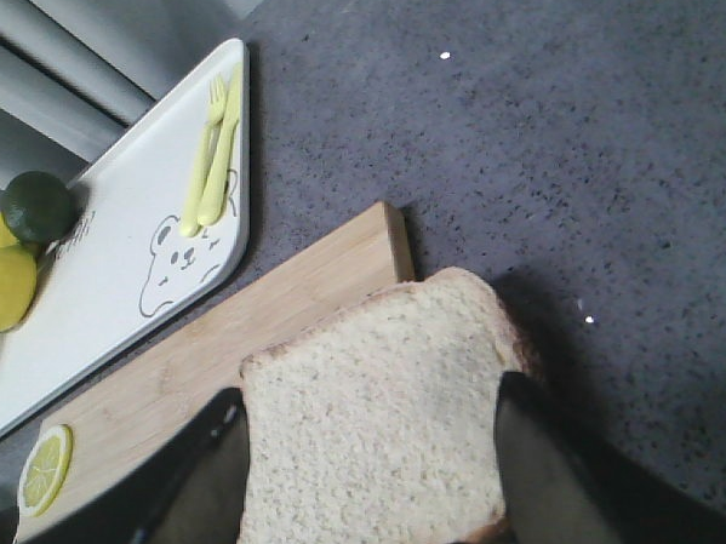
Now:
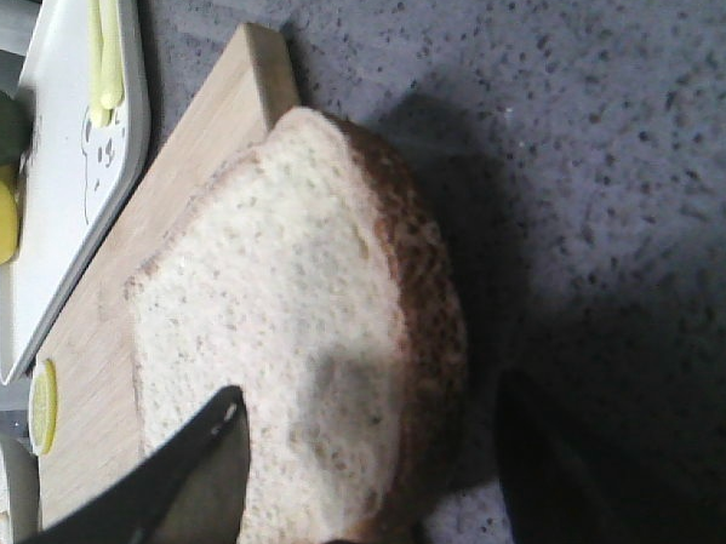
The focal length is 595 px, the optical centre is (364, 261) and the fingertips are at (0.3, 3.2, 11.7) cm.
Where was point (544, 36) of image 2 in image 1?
[609, 262]
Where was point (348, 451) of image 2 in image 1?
[474, 484]
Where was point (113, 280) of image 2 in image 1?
[188, 360]
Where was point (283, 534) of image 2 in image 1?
out of view
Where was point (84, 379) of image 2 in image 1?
[121, 445]
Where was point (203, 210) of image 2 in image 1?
[350, 316]
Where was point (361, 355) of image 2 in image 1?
[493, 422]
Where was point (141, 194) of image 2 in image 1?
[242, 296]
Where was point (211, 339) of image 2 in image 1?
[343, 407]
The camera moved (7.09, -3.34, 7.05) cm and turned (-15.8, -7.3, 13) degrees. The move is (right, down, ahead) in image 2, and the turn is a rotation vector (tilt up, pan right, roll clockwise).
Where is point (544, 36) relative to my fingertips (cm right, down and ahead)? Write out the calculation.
In image 1: (609, 262)
Lens distortion: small
Corrected for the turn = (609, 262) rotated by (15.8, 7.3, -13) degrees = (692, 17)
Disparity in x = 692 - 544 = 148 px
Pixels from centre = 692 - 364 = 328 px
Depth = (focal length * move right - pixels from centre * move ahead) / disparity = (595 * 7.09 - 328 * 7.05) / 148 = (4218.55 - 2312.4) / 148 = 1906.15 / 148 = 12.9 cm
Right of the camera = (x - centre x) * depth / focal length = (544 - 364) * 12.9 / 595 = 3.9 cm
Down from the camera = (y - centre y) * depth / focal length = (36 - 261) * 12.9 / 595 = -4.9 cm
From the fingertips = (right, down, depth) - fingertips = (3.9, -4.9, 12.9) - (0.3, 3.2, 11.7) = (3.6, -8.1, 1.2) cm
If I closed now, would that point be between the fingertips? no
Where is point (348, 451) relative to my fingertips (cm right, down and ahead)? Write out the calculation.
In image 1: (474, 484)
Lens distortion: small
Corrected for the turn = (474, 484) rotated by (15.8, 7.3, -13) degrees = (575, 278)
Disparity in x = 575 - 348 = 227 px
Pixels from centre = 575 - 364 = 211 px
Depth = (focal length * move right - pixels from centre * move ahead) / disparity = (595 * 7.09 - 211 * 7.05) / 227 = (4218.55 - 1487.55) / 227 = 2731 / 227 = 12.0 cm
Right of the camera = (x - centre x) * depth / focal length = (348 - 364) * 12.0 / 595 = -0.3 cm
Down from the camera = (y - centre y) * depth / focal length = (451 - 261) * 12.0 / 595 = 3.8 cm
From the fingertips = (right, down, depth) - fingertips = (-0.3, 3.8, 12.0) - (0.3, 3.2, 11.7) = (-0.6, 0.6, 0.3) cm
If I closed now, would that point be between the fingertips? yes
